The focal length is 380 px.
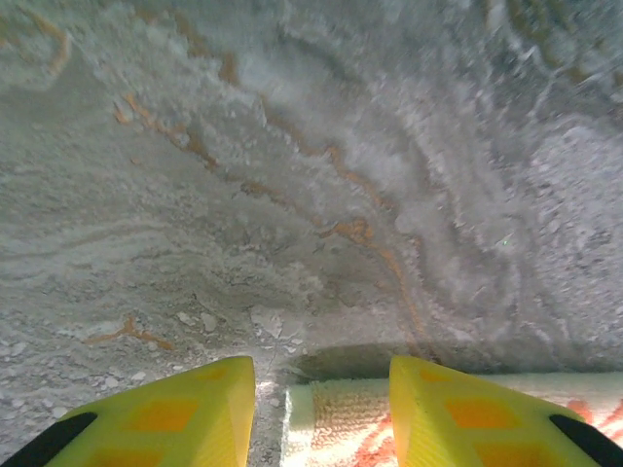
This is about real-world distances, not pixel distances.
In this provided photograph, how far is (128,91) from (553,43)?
11.2cm

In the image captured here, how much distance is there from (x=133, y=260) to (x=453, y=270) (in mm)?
88

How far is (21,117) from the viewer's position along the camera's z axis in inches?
3.21

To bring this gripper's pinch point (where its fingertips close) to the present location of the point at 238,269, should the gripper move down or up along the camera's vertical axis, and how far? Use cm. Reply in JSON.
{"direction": "up", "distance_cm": 2.6}

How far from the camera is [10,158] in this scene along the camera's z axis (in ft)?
0.271

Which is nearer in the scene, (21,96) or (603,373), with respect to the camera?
(21,96)

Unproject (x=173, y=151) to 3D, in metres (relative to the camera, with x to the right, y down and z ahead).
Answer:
(-0.034, -0.020, 0.090)

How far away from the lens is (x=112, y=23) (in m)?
0.082

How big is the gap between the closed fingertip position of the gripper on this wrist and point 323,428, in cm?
1.9

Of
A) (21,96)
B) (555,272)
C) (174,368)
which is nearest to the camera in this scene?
(21,96)

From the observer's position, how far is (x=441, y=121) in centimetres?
10.3

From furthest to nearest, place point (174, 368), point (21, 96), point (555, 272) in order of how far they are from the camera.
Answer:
point (555, 272), point (174, 368), point (21, 96)

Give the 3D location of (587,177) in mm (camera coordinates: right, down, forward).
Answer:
(84, -18, 118)

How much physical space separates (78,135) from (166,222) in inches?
1.06

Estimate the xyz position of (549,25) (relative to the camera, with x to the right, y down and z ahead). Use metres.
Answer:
(0.064, -0.057, 0.104)

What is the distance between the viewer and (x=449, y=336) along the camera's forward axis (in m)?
0.119

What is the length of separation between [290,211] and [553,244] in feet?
0.279

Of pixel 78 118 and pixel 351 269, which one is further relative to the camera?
pixel 351 269

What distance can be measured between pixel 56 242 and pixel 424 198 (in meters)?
0.094

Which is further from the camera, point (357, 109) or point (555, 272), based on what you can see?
point (555, 272)

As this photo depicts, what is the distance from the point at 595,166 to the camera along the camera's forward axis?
0.117 meters

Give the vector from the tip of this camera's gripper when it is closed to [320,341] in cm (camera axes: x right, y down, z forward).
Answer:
(0.0, -0.4, 1.6)

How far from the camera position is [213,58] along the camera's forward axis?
0.287 ft

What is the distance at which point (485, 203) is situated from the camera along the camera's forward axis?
112 millimetres

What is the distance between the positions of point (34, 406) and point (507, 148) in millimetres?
144

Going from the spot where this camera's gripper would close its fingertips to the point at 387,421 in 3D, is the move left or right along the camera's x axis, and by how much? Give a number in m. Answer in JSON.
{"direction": "right", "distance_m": 0.019}

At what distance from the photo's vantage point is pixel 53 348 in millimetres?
93
